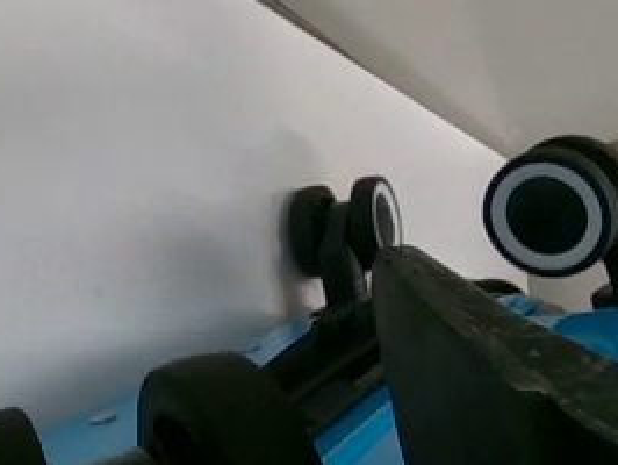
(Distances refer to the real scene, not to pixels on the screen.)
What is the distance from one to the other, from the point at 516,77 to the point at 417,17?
5.67 inches

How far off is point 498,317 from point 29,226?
28.4cm

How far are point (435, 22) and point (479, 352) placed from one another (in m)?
0.544

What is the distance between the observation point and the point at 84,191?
392 mm

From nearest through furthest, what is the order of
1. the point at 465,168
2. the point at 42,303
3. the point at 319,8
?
the point at 42,303 → the point at 319,8 → the point at 465,168

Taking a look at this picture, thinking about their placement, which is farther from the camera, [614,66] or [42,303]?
[614,66]

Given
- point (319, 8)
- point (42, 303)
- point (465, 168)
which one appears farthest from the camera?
point (465, 168)

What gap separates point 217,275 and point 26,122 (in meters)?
0.142

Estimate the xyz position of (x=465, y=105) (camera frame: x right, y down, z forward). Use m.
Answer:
(0.130, -0.107, 0.778)

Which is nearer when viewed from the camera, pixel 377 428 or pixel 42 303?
pixel 377 428

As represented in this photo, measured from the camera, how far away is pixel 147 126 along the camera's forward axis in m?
0.434

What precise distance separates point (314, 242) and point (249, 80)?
0.329 feet

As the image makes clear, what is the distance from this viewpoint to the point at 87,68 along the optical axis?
0.402 meters

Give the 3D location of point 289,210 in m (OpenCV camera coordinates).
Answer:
(-0.013, -0.014, 0.538)

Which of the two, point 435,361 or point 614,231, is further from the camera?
point 614,231

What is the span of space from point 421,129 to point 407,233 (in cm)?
10.0

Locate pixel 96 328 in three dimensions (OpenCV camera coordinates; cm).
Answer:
(-9.2, 4.1, 38.9)

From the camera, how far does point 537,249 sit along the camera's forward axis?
1.272 feet

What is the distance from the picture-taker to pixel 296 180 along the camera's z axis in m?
0.550

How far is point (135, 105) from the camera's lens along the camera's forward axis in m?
0.429

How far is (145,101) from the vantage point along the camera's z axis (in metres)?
0.435

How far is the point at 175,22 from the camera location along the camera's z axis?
46.4 centimetres

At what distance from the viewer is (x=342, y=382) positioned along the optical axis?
0.983 ft
